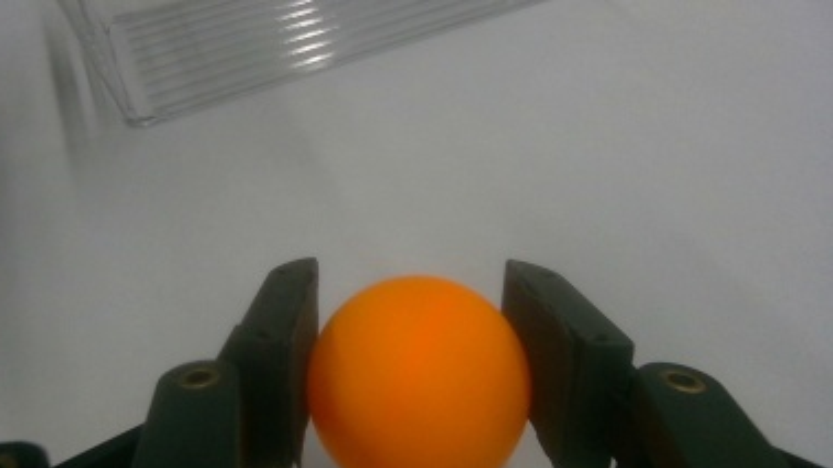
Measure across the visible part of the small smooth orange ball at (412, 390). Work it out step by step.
Real span ≈ 3.4 cm
Edge pixels: (308, 390), (528, 390)
Apparent span = 528 − 308 = 220 px
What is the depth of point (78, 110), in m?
0.210
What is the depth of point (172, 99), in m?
0.210
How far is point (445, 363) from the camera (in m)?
0.063
